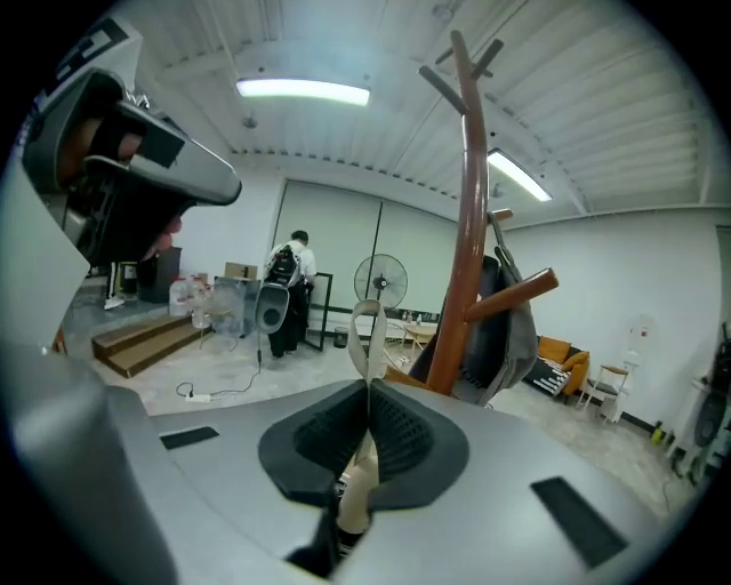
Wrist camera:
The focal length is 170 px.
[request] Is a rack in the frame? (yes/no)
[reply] Yes.
